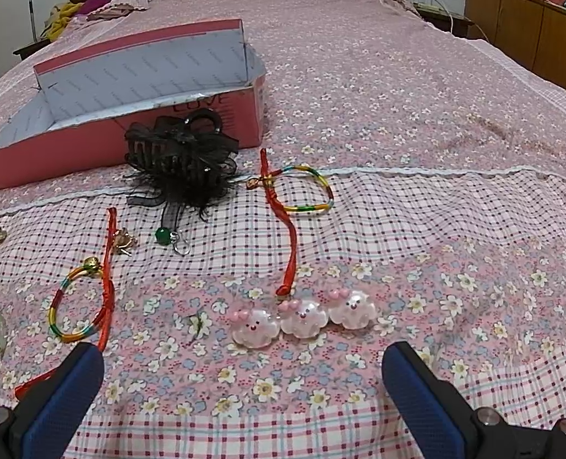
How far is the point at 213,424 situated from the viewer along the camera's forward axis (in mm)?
114

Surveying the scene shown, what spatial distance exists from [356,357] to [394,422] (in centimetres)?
3.3

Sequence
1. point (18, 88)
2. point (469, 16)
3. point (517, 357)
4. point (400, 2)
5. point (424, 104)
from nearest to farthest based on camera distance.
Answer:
point (517, 357) < point (424, 104) < point (18, 88) < point (400, 2) < point (469, 16)

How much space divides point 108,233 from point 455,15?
2195 mm

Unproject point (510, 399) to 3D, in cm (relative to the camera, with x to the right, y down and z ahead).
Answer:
(10.8, 7.4, 11.5)

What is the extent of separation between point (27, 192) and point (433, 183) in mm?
339

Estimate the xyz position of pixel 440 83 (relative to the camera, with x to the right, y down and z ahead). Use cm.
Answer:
(21.4, -19.4, 38.8)

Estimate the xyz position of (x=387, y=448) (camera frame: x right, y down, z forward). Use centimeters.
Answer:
(4.3, 8.2, 10.5)

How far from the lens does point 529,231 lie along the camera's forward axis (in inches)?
7.61

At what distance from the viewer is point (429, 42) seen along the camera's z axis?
0.60m

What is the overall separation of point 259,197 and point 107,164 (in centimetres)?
14.0

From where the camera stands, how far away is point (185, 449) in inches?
4.13

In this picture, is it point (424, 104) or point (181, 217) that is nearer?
point (181, 217)

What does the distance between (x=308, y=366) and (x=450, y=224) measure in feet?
0.42

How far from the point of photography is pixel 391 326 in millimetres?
146

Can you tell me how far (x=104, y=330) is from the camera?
147 millimetres

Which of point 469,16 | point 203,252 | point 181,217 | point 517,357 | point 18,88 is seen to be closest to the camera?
point 517,357

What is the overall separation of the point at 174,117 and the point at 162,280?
0.13 meters

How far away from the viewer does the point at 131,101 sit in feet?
1.22

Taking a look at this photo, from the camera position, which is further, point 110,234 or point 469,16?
point 469,16

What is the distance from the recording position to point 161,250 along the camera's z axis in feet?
0.62

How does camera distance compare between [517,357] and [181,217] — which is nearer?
[517,357]

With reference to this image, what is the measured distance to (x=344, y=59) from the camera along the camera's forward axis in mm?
450
